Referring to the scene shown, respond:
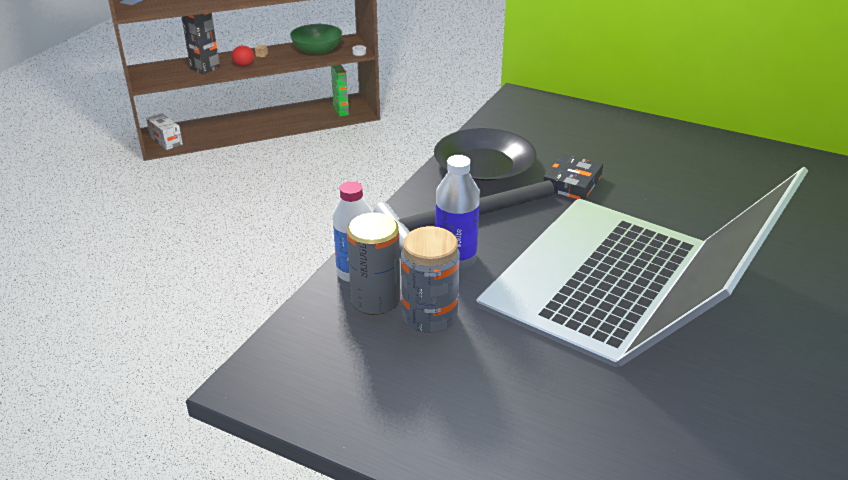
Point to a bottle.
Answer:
[459, 208]

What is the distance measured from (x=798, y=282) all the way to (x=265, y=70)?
222.6 cm

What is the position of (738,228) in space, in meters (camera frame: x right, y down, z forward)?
(0.408, -0.015, 1.096)

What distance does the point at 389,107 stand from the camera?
131.75 inches

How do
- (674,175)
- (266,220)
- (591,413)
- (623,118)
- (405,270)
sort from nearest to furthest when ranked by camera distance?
(591,413) → (405,270) → (674,175) → (623,118) → (266,220)

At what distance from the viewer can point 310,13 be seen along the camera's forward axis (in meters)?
4.175

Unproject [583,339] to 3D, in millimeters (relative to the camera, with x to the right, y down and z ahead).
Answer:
(199, 124, 1054)

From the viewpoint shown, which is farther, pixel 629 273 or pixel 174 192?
pixel 174 192

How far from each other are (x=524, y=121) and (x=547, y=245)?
15.93 inches

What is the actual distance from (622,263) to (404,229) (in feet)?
1.024

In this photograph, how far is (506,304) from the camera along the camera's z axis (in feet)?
3.639

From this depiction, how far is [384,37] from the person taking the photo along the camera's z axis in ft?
12.889

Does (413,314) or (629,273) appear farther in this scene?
(629,273)

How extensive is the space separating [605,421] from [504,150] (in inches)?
24.17

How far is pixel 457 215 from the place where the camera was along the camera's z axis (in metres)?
1.137

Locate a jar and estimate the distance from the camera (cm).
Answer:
(430,279), 102.4 cm

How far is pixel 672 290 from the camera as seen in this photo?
1.107 meters

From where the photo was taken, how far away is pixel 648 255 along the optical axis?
1196 mm

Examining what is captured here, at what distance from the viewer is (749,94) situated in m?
1.478
